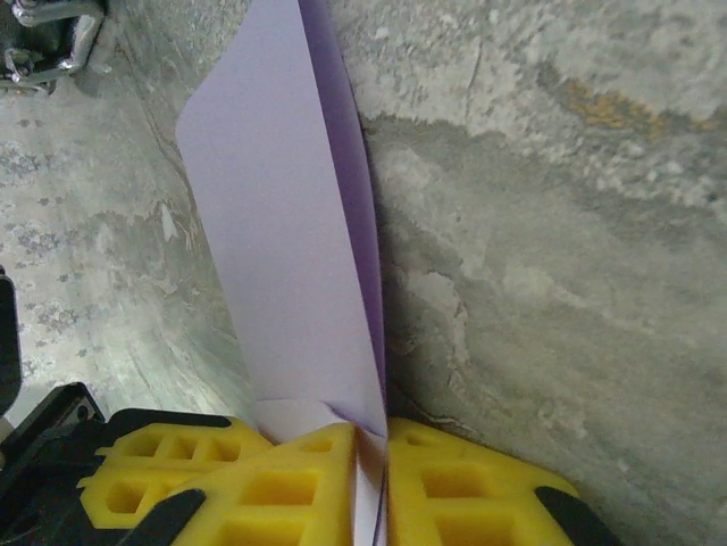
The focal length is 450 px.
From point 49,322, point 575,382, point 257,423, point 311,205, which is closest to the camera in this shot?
point 575,382

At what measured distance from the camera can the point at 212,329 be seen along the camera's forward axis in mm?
187

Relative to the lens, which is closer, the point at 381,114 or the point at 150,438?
the point at 381,114

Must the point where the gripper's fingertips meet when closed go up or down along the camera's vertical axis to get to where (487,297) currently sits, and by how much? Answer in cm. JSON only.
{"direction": "up", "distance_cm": 3.1}

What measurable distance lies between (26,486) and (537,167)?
0.512 feet

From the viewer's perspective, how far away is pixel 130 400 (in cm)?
44.2

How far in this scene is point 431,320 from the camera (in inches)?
3.31

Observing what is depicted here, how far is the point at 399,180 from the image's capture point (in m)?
0.083

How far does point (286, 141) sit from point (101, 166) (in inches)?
10.30

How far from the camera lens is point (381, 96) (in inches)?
3.22

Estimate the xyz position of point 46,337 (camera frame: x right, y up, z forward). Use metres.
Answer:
(-0.461, -0.092, 0.634)

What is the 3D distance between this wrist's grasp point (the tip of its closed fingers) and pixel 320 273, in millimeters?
40

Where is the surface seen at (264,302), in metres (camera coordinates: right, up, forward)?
(-0.031, -0.009, 0.135)

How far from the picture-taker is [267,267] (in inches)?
5.03

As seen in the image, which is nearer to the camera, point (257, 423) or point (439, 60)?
point (439, 60)

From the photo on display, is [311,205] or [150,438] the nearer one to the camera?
[311,205]

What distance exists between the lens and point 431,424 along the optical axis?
90 millimetres

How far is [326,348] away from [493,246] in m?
0.057

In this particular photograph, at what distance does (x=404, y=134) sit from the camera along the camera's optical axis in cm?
7.9

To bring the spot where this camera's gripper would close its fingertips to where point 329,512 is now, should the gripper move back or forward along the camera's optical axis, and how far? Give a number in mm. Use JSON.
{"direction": "back", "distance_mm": 34}

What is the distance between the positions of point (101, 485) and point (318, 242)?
0.300 ft

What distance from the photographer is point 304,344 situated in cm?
12.1

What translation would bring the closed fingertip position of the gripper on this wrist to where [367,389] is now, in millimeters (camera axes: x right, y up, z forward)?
(0, 9, 8)

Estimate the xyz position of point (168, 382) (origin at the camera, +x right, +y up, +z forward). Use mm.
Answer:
(-126, -70, 282)

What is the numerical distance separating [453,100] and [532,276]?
30 mm

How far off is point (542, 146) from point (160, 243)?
20.8cm

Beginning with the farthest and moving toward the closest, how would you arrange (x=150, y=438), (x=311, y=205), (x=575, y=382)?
(x=150, y=438), (x=311, y=205), (x=575, y=382)
